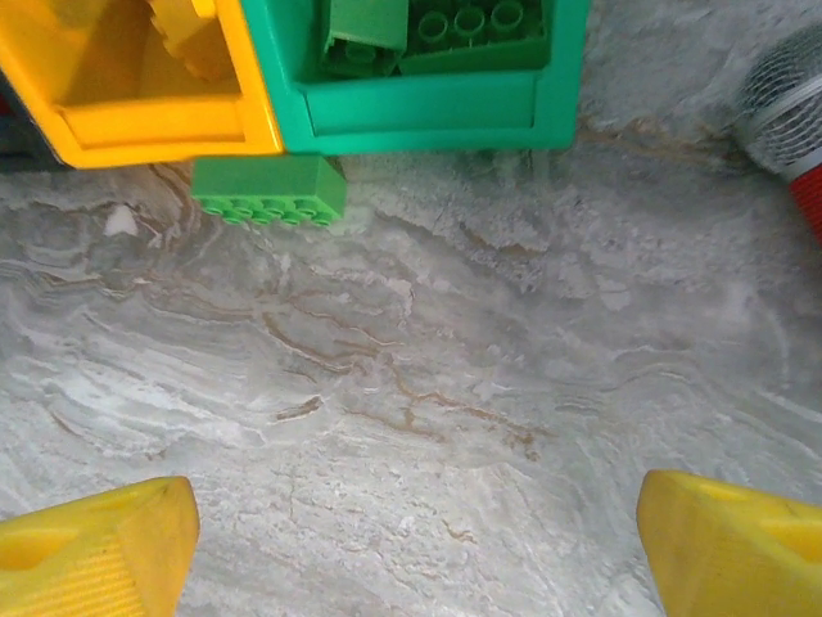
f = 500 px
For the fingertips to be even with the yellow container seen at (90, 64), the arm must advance 21 cm.
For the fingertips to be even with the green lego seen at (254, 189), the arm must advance 15 cm.
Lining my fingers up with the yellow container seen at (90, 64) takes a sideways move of 16 cm left.
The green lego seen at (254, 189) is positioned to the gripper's left.
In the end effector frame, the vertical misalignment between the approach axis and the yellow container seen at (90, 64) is 8 cm up.
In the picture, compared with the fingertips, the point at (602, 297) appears higher.
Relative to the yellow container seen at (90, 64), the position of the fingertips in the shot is lower.
